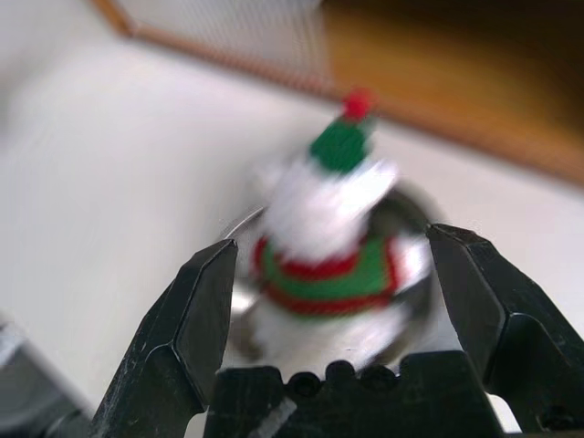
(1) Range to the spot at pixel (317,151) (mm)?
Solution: 166 millimeters
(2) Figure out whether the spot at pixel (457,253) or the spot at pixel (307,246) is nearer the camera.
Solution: The spot at pixel (457,253)
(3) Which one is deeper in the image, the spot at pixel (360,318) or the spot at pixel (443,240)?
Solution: The spot at pixel (360,318)
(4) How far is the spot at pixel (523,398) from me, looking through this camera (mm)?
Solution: 65 millimeters
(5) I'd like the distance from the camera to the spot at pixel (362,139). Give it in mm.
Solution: 160 millimeters
